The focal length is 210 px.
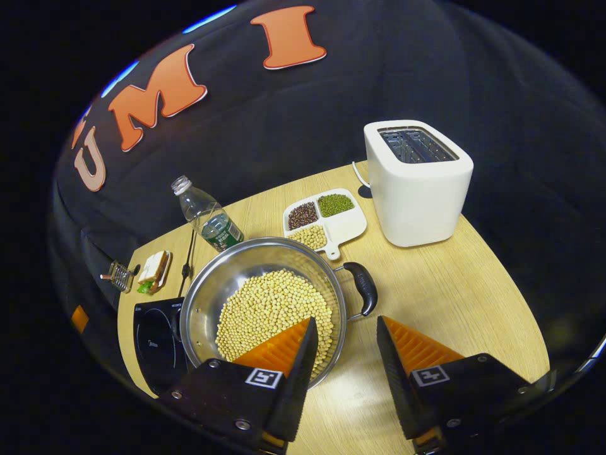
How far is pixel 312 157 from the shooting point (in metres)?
0.57

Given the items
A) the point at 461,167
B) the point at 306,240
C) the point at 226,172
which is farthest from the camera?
the point at 226,172

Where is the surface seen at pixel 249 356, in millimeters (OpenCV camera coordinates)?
(-35, 80, 90)

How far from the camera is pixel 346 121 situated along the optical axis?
1.633 feet

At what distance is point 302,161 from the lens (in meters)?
0.57

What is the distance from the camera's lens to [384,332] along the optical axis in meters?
0.11

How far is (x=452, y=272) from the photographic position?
228 millimetres

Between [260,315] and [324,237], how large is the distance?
183mm

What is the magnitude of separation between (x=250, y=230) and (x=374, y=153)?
1.073ft

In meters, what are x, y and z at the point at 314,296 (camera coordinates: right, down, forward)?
(0.013, 0.112, 0.276)

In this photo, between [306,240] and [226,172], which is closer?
[306,240]

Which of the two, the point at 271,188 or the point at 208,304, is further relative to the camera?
the point at 271,188

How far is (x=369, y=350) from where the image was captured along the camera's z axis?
0.662ft

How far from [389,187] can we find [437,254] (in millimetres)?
152

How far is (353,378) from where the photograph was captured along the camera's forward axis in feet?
0.59

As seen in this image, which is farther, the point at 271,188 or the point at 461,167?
the point at 271,188

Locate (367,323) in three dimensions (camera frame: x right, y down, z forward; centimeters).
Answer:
(8.0, 14.6, 23.0)

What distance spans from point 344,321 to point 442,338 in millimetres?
140

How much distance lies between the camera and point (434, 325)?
0.622 feet

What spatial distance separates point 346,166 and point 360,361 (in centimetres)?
52.6

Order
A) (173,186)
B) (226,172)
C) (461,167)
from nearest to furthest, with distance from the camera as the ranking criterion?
(461,167), (173,186), (226,172)

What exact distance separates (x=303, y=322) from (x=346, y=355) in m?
0.14

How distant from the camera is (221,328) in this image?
28.2 cm
